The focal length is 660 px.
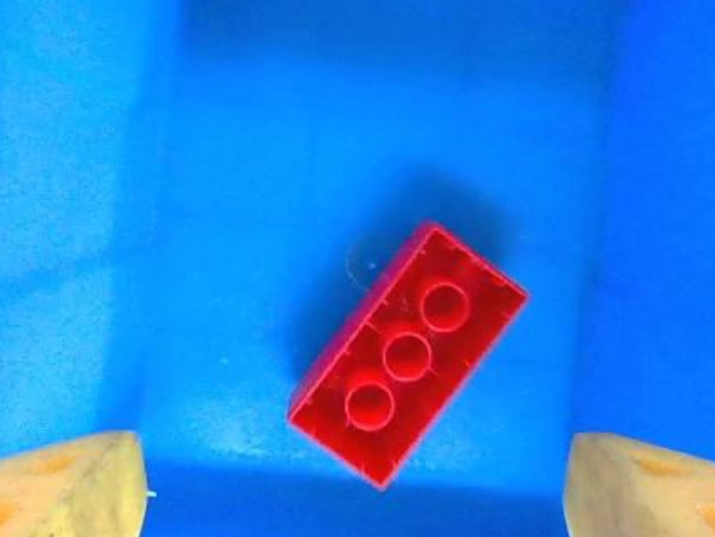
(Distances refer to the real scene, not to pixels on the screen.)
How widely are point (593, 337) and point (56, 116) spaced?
15.0cm

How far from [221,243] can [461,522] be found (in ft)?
0.362

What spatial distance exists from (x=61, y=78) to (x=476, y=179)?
0.376 feet

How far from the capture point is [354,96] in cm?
18.6

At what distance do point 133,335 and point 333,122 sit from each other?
0.081 m

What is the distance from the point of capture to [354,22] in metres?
0.183

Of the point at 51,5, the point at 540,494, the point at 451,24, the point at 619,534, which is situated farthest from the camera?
the point at 540,494

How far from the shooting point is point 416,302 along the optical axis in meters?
0.174

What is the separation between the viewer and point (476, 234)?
19.3 centimetres

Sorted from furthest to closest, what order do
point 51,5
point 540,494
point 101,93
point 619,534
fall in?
point 540,494
point 101,93
point 51,5
point 619,534

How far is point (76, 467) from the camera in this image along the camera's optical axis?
79 millimetres

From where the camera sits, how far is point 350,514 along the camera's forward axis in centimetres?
20.3

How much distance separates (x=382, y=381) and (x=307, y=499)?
0.052m

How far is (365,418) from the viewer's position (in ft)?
0.577

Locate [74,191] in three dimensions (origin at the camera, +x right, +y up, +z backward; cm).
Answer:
(-5.8, 1.6, -13.3)

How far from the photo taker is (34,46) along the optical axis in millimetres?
110

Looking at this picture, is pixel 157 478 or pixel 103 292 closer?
pixel 103 292

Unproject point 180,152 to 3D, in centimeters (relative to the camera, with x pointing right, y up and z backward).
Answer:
(-5.0, 3.3, -18.5)

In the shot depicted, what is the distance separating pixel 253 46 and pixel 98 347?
91mm

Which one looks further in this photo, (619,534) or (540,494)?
(540,494)

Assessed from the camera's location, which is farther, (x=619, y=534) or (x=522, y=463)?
(x=522, y=463)

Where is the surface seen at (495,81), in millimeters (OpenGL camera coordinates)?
(40, 54, -187)

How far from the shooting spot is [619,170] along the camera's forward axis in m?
0.181
